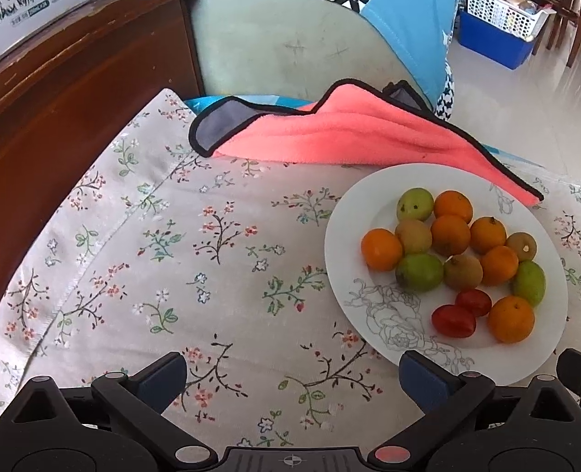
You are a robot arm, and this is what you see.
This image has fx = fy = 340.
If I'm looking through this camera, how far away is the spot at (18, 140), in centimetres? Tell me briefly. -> About 20.7 centimetres.
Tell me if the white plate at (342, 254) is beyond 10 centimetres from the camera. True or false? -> true
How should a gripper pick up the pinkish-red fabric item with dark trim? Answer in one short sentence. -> Pinch a raised fold of the fabric and lift it gently.
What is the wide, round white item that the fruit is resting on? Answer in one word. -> Plate
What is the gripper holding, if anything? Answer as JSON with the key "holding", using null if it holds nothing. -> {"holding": null}
